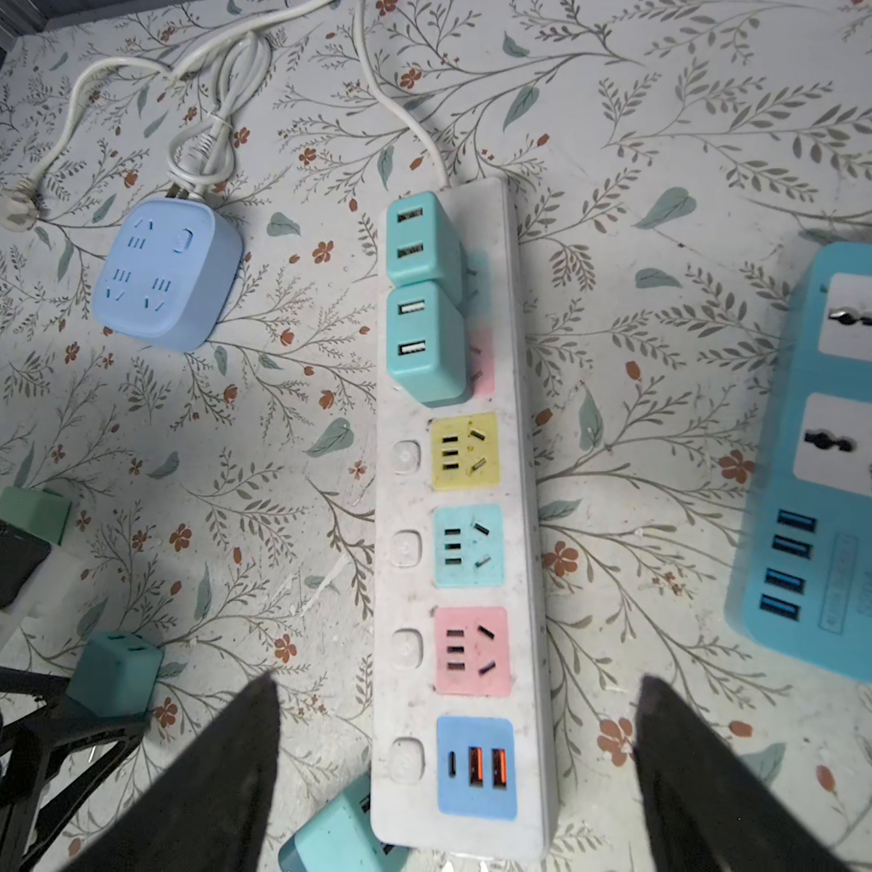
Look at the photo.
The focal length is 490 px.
1. Is the pixel column number of the blue square socket block located at x=117, y=667 lower than that of the image's centre column? Answer in JSON.
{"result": "yes"}
2. Drawing a vertical line through the blue square socket block located at x=117, y=667, how many of the white power strip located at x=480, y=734 and the blue square socket block located at x=117, y=667 lie strictly to its left in the picture: one or none? Answer in JSON.
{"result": "none"}
